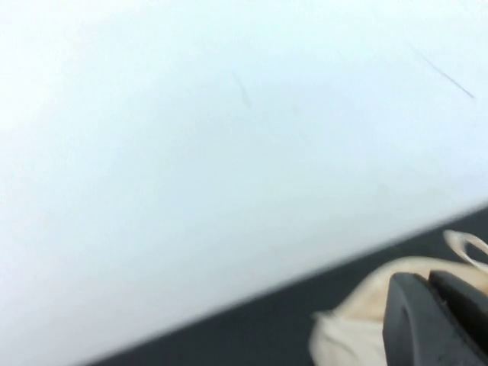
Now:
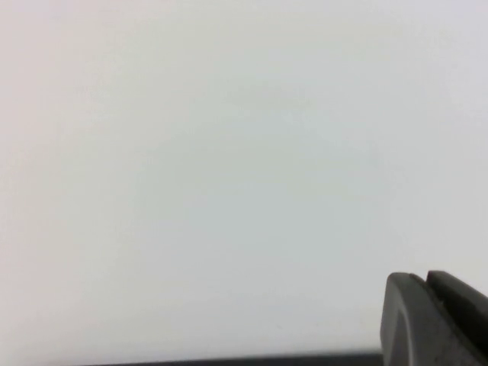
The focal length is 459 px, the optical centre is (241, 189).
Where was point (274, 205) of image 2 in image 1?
[134, 177]
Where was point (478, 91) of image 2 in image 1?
out of view
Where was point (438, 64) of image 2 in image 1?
out of view
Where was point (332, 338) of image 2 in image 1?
[252, 286]
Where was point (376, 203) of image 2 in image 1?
[251, 139]
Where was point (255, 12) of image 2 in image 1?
out of view
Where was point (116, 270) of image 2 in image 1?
out of view
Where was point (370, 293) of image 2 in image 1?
[277, 231]
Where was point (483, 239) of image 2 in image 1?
[378, 140]
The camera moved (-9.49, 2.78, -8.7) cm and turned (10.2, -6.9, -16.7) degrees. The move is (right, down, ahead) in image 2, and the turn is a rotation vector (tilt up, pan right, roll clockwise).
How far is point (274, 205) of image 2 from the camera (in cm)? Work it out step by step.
In image 1: (134, 177)
Lens distortion: small
With the camera's turn undone = (134, 177) rotated by (-10.2, 6.9, 16.7) degrees = (186, 236)
Shift in x = 186 − 274 = -88 px
Pixels from centre = 186 − 241 = -55 px
Depth = (focal length × move right − pixels from centre × move ahead) ÷ shift = (459 × (-9.49) − (-55) × (-8.7)) ÷ (-88) = (-4355.91 − 478.5) ÷ (-88) = -4834.41 ÷ (-88) = 54.9 cm
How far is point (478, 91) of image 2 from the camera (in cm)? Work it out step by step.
In image 1: out of view, so can't triangulate
Depth by eye ≈ 52.6 cm
